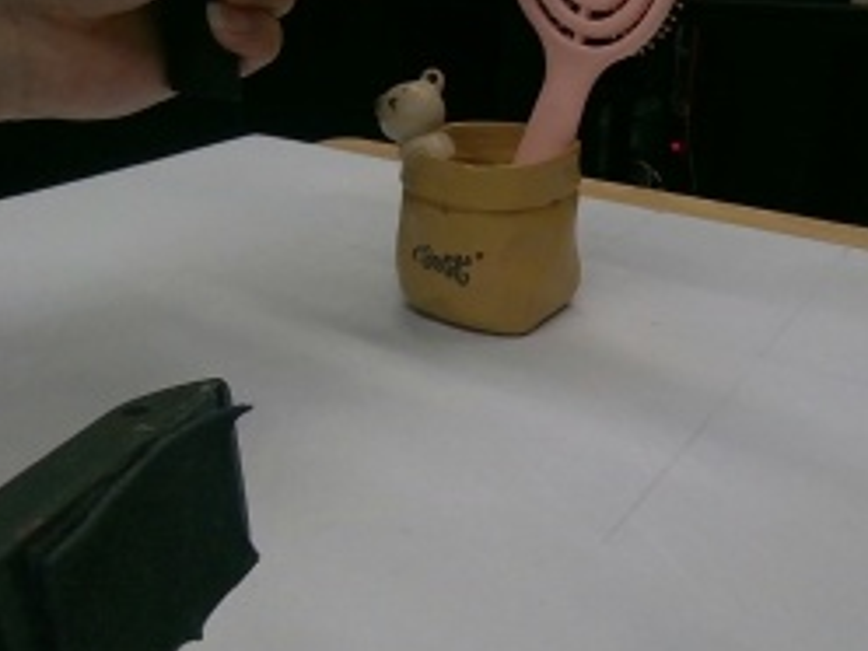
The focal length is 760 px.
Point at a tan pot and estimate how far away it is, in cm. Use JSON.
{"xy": [488, 215], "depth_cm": 31.1}
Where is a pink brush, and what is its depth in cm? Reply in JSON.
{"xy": [596, 8], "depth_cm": 29.2}
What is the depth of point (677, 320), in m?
0.354
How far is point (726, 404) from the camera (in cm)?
29.0
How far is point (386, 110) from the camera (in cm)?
31.2
